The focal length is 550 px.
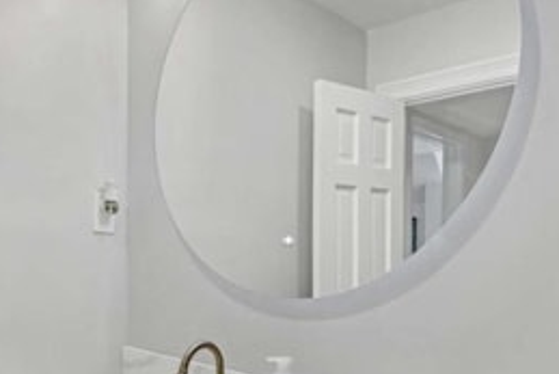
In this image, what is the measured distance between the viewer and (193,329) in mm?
1496

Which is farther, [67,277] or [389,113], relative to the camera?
[67,277]

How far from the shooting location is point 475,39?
3.80 ft

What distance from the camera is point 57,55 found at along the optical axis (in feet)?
5.08

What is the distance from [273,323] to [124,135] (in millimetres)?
805

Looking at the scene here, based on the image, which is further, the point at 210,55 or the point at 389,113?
the point at 210,55

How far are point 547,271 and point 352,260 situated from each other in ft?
1.18

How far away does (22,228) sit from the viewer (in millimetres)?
1415

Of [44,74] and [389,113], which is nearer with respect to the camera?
[389,113]

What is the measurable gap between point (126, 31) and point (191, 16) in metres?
0.31

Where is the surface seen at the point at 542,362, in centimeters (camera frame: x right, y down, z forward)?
(43, 31, 102)

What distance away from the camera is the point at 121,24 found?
1755mm

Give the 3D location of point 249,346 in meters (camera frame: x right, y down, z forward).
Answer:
(-0.09, 0.41, 1.38)

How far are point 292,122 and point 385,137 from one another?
0.23 metres

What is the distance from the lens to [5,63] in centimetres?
141

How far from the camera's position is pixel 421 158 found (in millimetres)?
1191

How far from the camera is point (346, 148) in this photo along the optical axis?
1.32 meters

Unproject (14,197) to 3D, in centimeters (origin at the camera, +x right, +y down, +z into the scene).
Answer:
(-74, 3, 140)

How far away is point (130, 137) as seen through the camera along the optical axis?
1737 millimetres

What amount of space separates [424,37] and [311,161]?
341 millimetres

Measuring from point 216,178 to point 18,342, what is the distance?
0.72 meters
